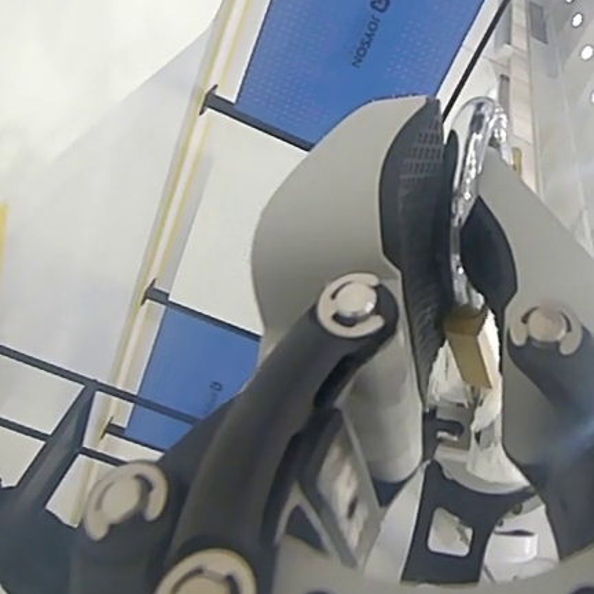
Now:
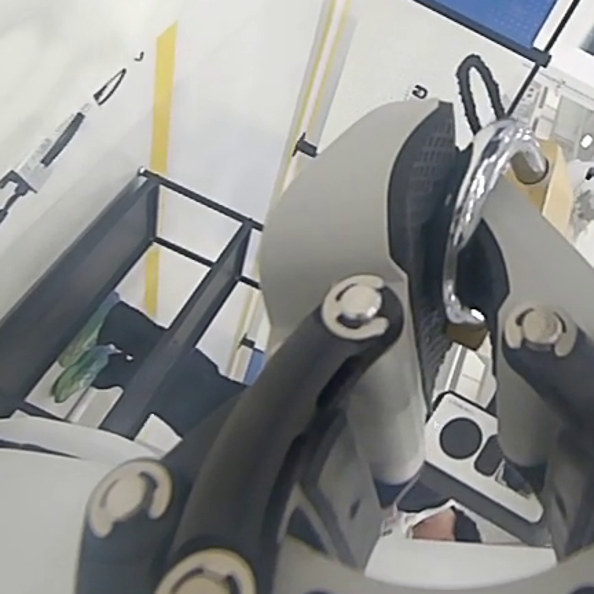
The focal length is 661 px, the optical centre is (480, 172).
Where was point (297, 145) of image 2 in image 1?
[146, 293]
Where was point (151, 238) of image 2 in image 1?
out of view
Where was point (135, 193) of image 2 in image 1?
out of view
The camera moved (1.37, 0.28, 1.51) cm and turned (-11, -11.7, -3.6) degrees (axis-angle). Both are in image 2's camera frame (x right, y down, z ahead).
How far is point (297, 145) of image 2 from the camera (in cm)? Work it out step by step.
Same point in image 1: (146, 293)
Lens distortion: small
With the camera's turn undone = (146, 293) rotated by (11, 11.7, 3.6) degrees = (302, 145)
Disparity in x = 302 - 297 = 5 px, too small to triangulate
Depth by eye ≈ 475.6 cm
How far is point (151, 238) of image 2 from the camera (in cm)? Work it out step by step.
Same point in image 1: out of view, so can't triangulate
Depth by eye ≈ 237.3 cm
